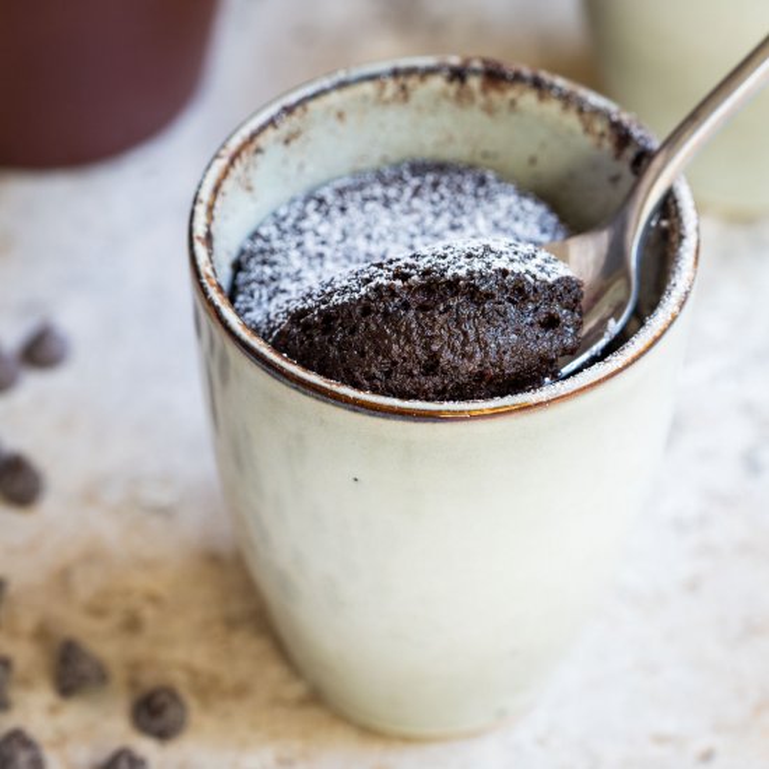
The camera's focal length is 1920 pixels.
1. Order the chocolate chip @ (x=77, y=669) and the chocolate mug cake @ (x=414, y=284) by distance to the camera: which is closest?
the chocolate mug cake
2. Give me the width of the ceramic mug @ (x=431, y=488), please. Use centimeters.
7.2 cm
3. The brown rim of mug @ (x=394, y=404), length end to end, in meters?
0.078 m
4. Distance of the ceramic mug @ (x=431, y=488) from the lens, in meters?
0.284 m
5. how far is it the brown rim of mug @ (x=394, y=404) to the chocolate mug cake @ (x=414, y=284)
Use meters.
0.023 m
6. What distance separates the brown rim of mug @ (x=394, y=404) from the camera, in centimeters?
27.3 cm
